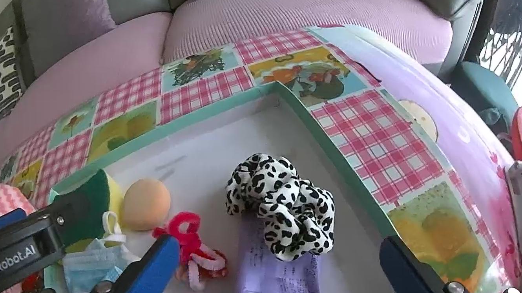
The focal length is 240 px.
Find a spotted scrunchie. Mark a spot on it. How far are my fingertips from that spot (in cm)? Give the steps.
Where the fingertips would meet: pixel (279, 231), depth ≈ 12.9 cm
Spotted scrunchie: pixel (296, 210), depth ≈ 14.5 cm
Ahead = object depth − fingertip depth = 14.5 − 12.9 = 1.6 cm
Right of the fingertips ≈ 1.0 cm
Down from the fingertips ≈ -0.9 cm
Distance = √(ahead² + right² + down²) = √(1.6² + 1.0² + (-0.9)²) = 2.1 cm
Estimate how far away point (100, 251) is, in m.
0.147
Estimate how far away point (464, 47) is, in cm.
59.8
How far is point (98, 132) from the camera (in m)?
0.275
